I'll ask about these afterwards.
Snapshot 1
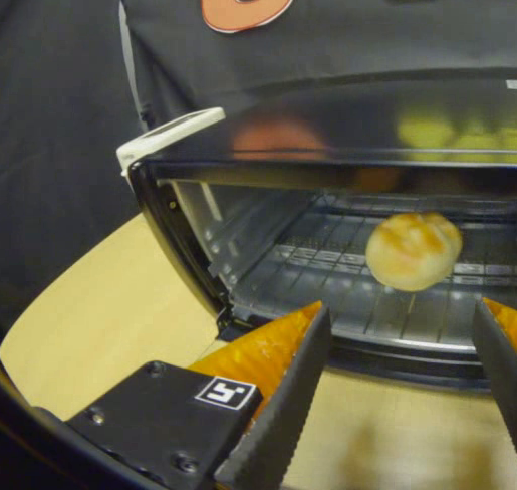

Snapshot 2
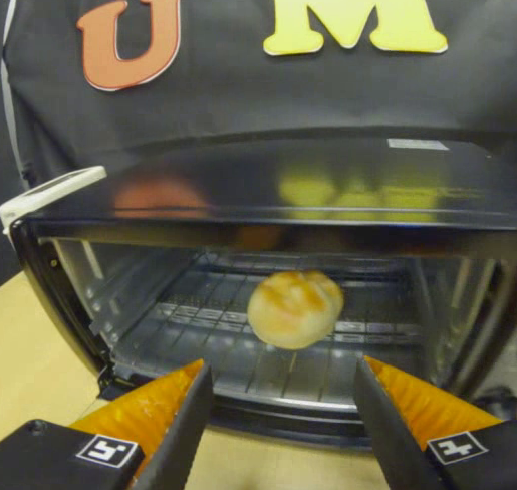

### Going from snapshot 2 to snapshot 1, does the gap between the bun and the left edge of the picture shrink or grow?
grow

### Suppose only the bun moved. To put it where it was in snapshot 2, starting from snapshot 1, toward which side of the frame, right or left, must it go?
left

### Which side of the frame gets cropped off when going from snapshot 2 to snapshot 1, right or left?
right

